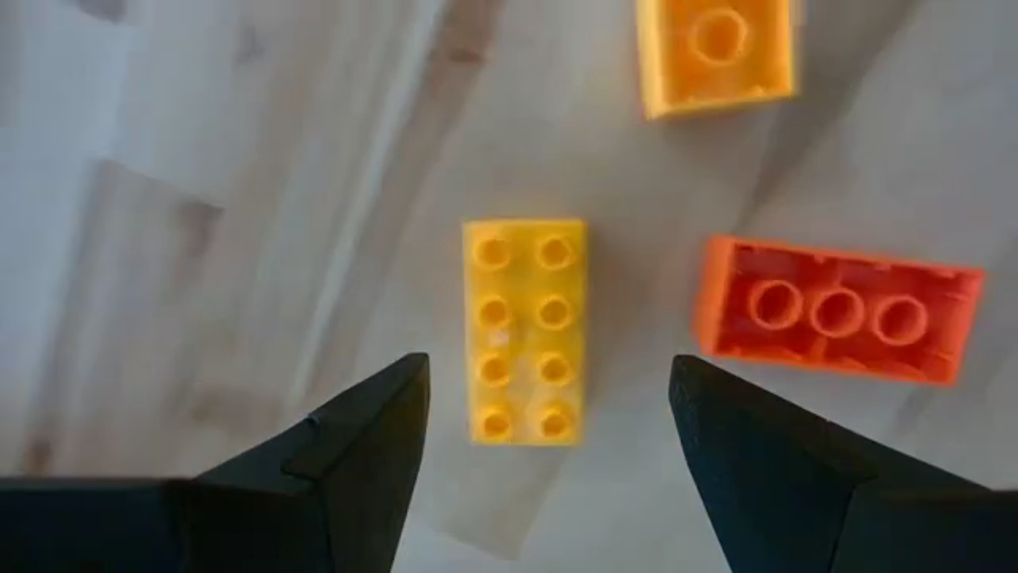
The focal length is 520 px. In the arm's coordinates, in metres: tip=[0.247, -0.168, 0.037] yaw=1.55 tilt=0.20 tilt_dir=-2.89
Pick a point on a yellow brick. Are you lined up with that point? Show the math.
Yellow brick: at (525, 328)
Spot straight below the gripper: (556, 343)
Offset right in the picture ≈ -0.009 m
Offset up in the picture ≈ 0.004 m
Picture right, in the arm's axes = (cos(yaw), sin(yaw)) = (cos(1.55), sin(1.55)) = (0.021, 1.000)
Picture up, in the arm's axes = (-sin(yaw), cos(yaw)) = (-1.000, 0.021)
Move = offset right × picture right + offset up × picture up = -0.009 × (0.021, 1.000) + 0.004 × (-1.000, 0.021) = (-0.004, -0.009) m
New position = tip + move = (0.247, -0.168) + (-0.004, -0.009) = (0.243, -0.177) m
Distance to move = √((-0.004)² + (-0.009)²) = 0.010 m
Lined up (within 0.02 m)? 0.010 < 0.02, so yes
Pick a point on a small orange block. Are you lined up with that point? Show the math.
Small orange block: at (716, 53)
Spot straight below the gripper: (556, 343)
Offset right in the picture ≈ 0.038 m
Offset up in the picture ≈ 0.074 m
Picture right, in the arm's axes = (cos(yaw), sin(yaw)) = (cos(1.55), sin(1.55)) = (0.021, 1.000)
Picture up, in the arm's axes = (-sin(yaw), cos(yaw)) = (-1.000, 0.021)
Move = offset right × picture right + offset up × picture up = 0.038 × (0.021, 1.000) + 0.074 × (-1.000, 0.021) = (-0.073, 0.040) m
New position = tip + move = (0.247, -0.168) + (-0.073, 0.040) = (0.174, -0.128) m
Distance to move = √((-0.073)² + 0.040²) = 0.083 m
Lined up (within 0.02 m)? 0.083 ≥ 0.02, so no
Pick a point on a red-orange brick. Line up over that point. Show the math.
Red-orange brick: at (835, 311)
Spot straight below the gripper: (556, 343)
Offset right in the picture ≈ 0.074 m
Offset up in the picture ≈ 0.010 m
Picture right, in the arm's axes = (cos(yaw), sin(yaw)) = (cos(1.55), sin(1.55)) = (0.021, 1.000)
Picture up, in the arm's axes = (-sin(yaw), cos(yaw)) = (-1.000, 0.021)
Move = offset right × picture right + offset up × picture up = 0.074 × (0.021, 1.000) + 0.010 × (-1.000, 0.021) = (-0.008, 0.074) m
New position = tip + move = (0.247, -0.168) + (-0.008, 0.074) = (0.239, -0.094) m
Distance to move = √((-0.008)² + 0.074²) = 0.074 m
Lined up before moving (within 0.02 m)? 0.074 ≥ 0.02, so no
